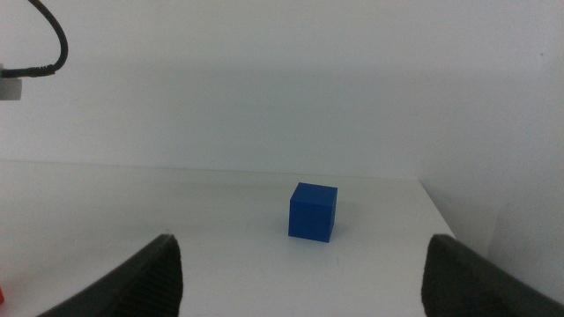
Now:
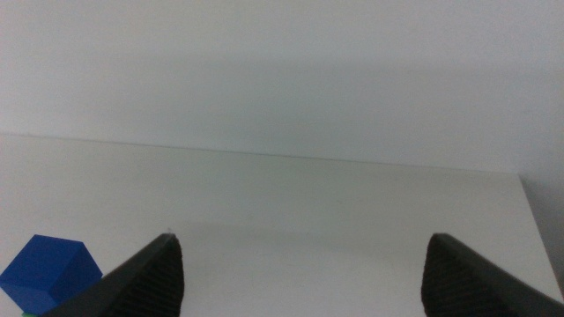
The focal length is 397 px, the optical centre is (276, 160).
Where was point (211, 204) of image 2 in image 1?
[114, 202]
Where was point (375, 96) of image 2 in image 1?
[283, 101]
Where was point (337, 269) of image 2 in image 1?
[246, 244]
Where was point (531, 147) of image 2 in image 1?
[421, 151]
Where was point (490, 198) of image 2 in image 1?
[391, 194]
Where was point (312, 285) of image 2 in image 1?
[218, 257]
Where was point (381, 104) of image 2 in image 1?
[289, 109]
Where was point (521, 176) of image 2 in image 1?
[421, 182]
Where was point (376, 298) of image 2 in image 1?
[285, 263]
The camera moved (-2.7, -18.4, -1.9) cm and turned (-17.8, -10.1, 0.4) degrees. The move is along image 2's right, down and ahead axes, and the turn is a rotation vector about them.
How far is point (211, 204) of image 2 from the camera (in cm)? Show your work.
Same point in image 1: (114, 202)
Lens distortion: small
With the camera's turn undone = (114, 202) rotated by (17.8, 10.1, -0.4) degrees = (189, 79)
Shift in y = 79 - 204 = -125 px
Pixels from centre = 79 - 160 = -81 px
Depth = (focal length * move down - pixels from centre * move ahead) / shift = (397 * (-18.4) - (-81) * (-1.9)) / (-125) = (-7304.8 - 153.9) / (-125) = -7458.7 / (-125) = 59.7 cm
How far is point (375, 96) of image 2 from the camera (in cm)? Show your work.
Same point in image 1: (283, 101)
Lens distortion: small
With the camera's turn undone = (283, 101) rotated by (17.8, 10.1, -0.4) degrees = (358, -39)
Shift in y = -39 - 96 = -135 px
Pixels from centre = -39 - 160 = -199 px
Depth = (focal length * move down - pixels from centre * move ahead) / shift = (397 * (-18.4) - (-199) * (-1.9)) / (-135) = (-7304.8 - 378.1) / (-135) = -7682.9 / (-135) = 56.9 cm
